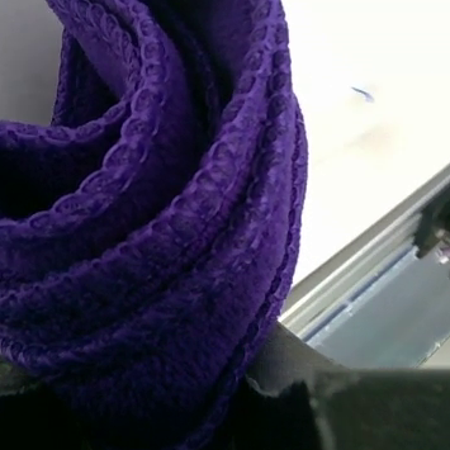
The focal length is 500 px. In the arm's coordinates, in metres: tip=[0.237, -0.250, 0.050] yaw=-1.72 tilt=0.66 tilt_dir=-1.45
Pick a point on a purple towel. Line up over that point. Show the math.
Purple towel: at (118, 238)
Spot straight below the gripper: (105, 191)
Error right in the picture ≈ -0.034 m, ignoring height (the point only appears right of the landing spot because of the viewpoint)
Error up in the picture ≈ 0.062 m, ignoring height (the point only appears below the landing spot because of the viewpoint)
Picture right, in the arm's axes = (cos(yaw), sin(yaw)) = (cos(-1.72), sin(-1.72)) = (-0.149, -0.989)
Picture up, in the arm's axes = (-sin(yaw), cos(yaw)) = (0.989, -0.149)
Move = error right × picture right + error up × picture up = -0.034 × (-0.149, -0.989) + 0.062 × (0.989, -0.149) = (0.066, 0.024) m
Goal = tip + move = (0.237, -0.250) + (0.066, 0.024) = (0.303, -0.226) m
Length of the move = √(0.066² + 0.024²) = 0.070 m
Already lined up (within 0.02 m)? 0.070 ≥ 0.02, so no
